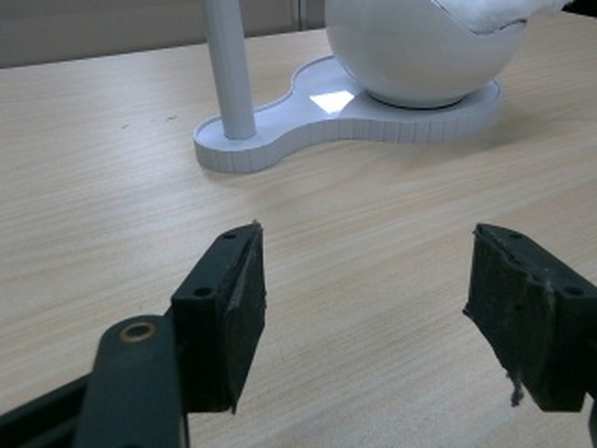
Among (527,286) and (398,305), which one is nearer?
(527,286)

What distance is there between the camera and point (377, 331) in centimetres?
14.8

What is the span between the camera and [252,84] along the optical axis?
1.197ft

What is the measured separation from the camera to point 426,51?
226mm

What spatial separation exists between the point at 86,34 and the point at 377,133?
54.72 inches

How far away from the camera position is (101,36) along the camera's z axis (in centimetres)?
134.8

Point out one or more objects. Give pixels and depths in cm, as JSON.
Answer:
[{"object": "post", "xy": [228, 64], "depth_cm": 22.4}]

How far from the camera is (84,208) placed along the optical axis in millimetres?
221

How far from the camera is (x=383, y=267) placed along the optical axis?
174 mm

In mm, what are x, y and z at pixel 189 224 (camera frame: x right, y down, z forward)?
(-53, 1, 205)

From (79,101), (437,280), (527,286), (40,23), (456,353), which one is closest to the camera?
(527,286)

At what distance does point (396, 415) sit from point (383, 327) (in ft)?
0.11

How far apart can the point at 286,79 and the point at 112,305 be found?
27.5cm

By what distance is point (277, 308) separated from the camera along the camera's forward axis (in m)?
0.16

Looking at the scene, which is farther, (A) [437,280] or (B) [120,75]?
(B) [120,75]

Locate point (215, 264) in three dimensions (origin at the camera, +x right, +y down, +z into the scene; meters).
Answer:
(-0.016, 0.008, 0.082)

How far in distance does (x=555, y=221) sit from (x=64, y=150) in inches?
11.63

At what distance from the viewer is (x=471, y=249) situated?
18.0cm
